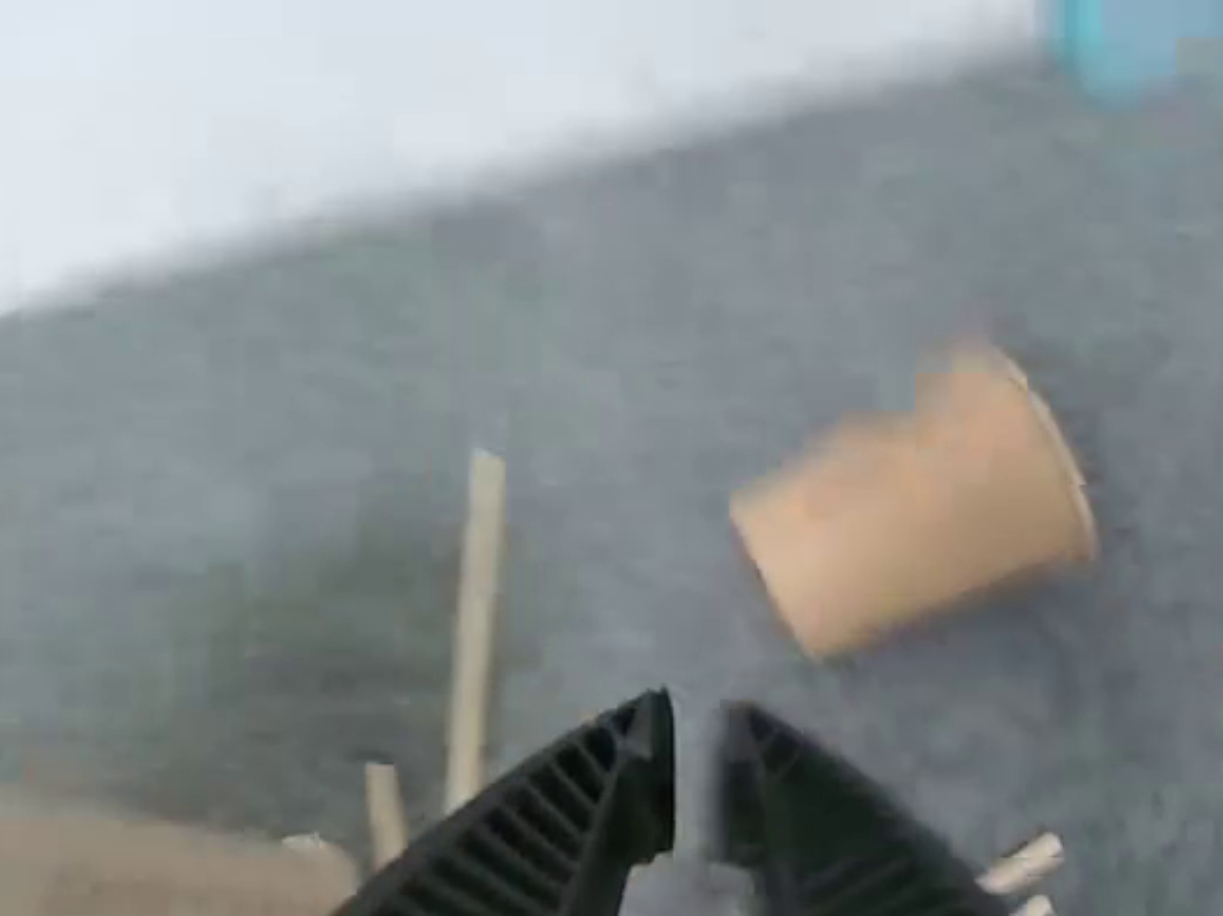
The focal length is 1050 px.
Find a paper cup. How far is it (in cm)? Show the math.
Pixel: (918, 511)
Endpoints: (770, 590), (1062, 438)
Apparent size = sqrt((1062 - 770)^2 + (590 - 438)^2) = 329 px
True size: about 8.7 cm
Distance = focal length * true size / apparent size = 1050 * 8.7 / 329 = 27.8 cm
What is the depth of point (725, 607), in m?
0.343
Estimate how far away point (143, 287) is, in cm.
40.6
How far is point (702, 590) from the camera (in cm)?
34.6
